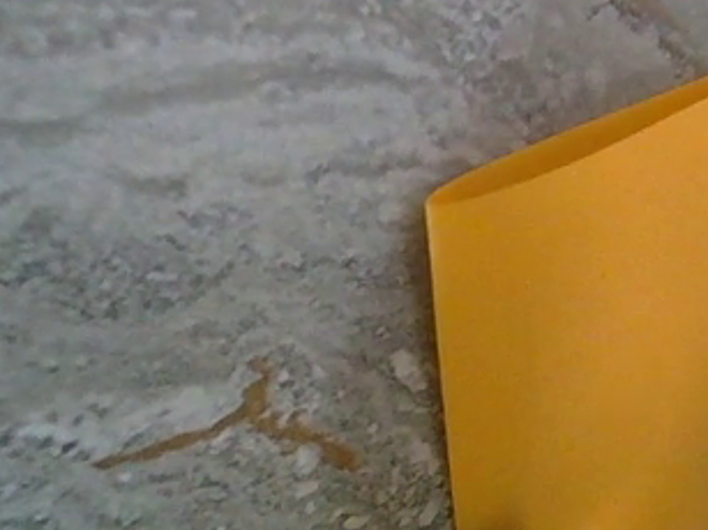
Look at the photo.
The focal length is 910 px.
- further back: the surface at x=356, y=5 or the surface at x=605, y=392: the surface at x=605, y=392
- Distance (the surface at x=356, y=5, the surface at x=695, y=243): 4.7 cm
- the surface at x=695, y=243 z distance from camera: 9.0 cm
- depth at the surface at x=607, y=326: 8.7 cm
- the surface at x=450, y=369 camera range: 7.9 cm
